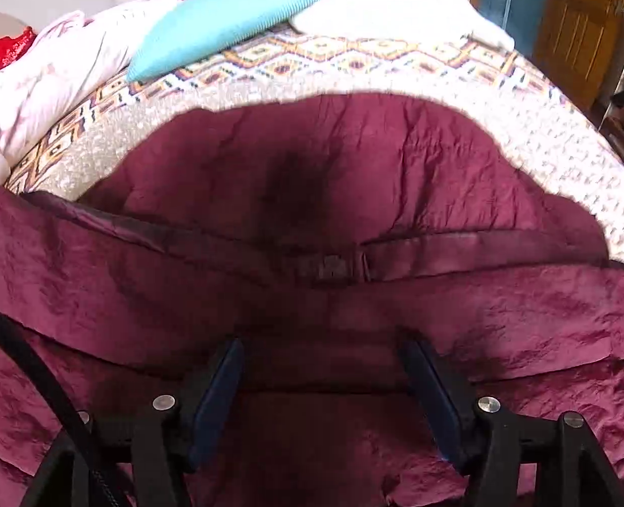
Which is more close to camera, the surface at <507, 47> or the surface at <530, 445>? The surface at <530, 445> is closest.
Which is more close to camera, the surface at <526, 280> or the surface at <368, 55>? The surface at <526, 280> is closest.
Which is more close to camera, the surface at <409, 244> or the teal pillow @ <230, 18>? The surface at <409, 244> is closest.
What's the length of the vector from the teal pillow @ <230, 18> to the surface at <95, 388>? approx 26.4 in
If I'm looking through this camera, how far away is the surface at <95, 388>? Close to 4.7 in.
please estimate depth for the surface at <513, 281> 5.3 in, roughly.
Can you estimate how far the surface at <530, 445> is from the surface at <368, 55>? Somewhere around 22.2 in.
